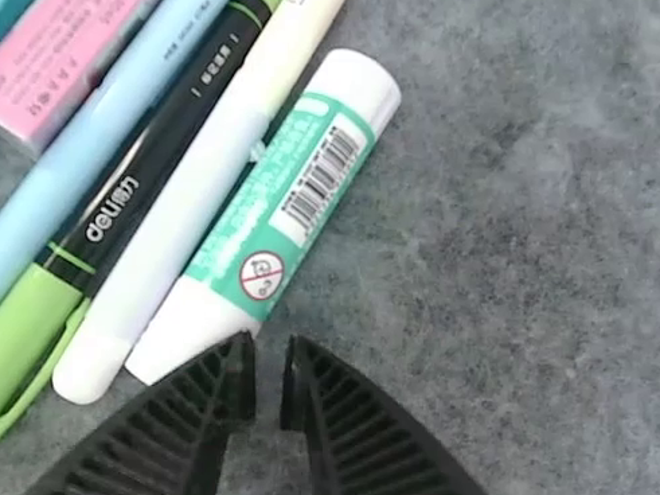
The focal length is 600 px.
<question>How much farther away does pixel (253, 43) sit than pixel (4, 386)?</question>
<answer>1.0 inches</answer>
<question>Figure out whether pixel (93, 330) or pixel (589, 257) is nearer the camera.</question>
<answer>pixel (93, 330)</answer>
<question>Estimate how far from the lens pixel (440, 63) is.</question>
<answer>6.0 inches</answer>
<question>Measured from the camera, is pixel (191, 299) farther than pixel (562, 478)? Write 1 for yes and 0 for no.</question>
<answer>0</answer>
